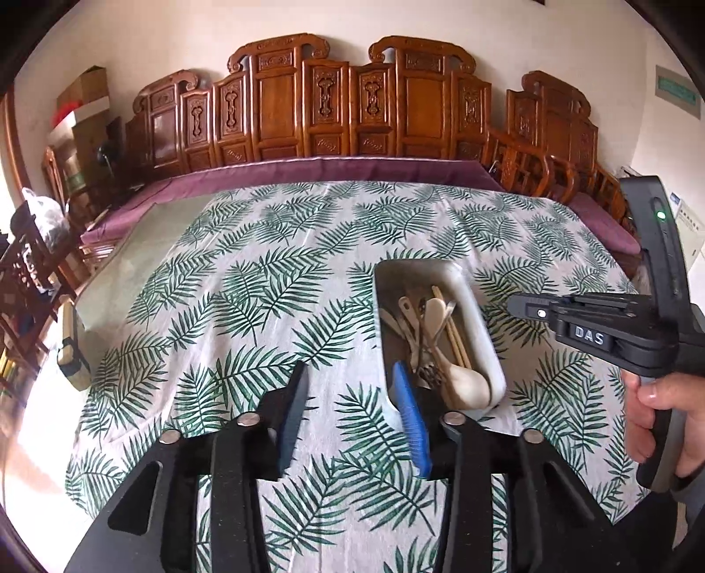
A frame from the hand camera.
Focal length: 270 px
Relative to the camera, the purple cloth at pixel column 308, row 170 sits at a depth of 101.2 centimetres.
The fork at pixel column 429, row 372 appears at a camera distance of 28.6 centimetres.
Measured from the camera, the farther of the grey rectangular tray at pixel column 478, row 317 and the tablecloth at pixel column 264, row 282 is the tablecloth.
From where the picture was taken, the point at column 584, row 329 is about 10.7 centimetres away.
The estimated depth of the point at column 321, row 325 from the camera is 34.5 centimetres.
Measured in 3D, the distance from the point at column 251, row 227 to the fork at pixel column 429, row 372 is 43.4 centimetres.
